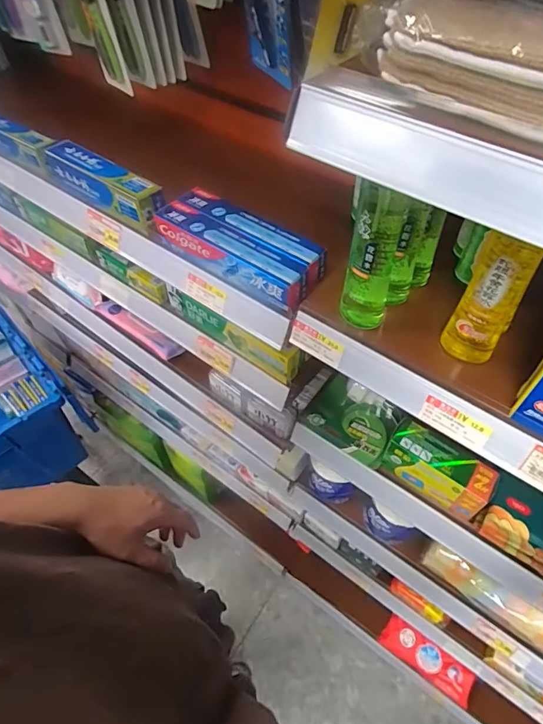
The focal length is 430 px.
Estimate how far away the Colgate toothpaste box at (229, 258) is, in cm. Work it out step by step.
Opposite edges: (156, 212), (302, 299)
True size ≈ 20.5 cm
Apparent size = sqrt((302 - 156)^2 + (299 - 212)^2) = 170 px
Distance = focal length * true size / apparent size = 430 * 20.5 / 170 = 51.9 cm
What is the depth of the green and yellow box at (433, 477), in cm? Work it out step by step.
Opposite edges: (390, 440), (488, 502)
True size ≈ 15.4 cm
Apparent size = sqrt((488 - 390)^2 + (502 - 440)^2) = 116 px
Distance = focal length * true size / apparent size = 430 * 15.4 / 116 = 57.1 cm
